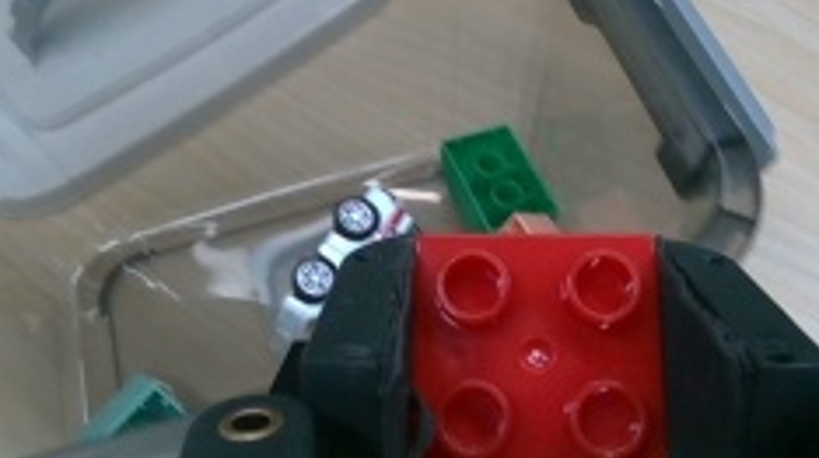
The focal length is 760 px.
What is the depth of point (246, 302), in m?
0.31
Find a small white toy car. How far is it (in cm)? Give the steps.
Pixel: (372, 218)
Edges: (277, 315), (393, 199)
Span in the image = sqrt((393 - 277)^2 + (315 - 199)^2) = 164 px
True span ≈ 6.0 cm
Distance from the camera = focal length * true span / span in the image = 760 * 6.0 / 164 = 27.8 cm
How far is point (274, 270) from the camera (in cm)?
31.9
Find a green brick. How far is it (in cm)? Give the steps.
Pixel: (498, 187)
Edges: (448, 192), (533, 169)
Span in the image = sqrt((533 - 448)^2 + (192 - 169)^2) = 88 px
True span ≈ 3.6 cm
Distance from the camera = focal length * true span / span in the image = 760 * 3.6 / 88 = 31.1 cm
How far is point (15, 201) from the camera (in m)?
0.30
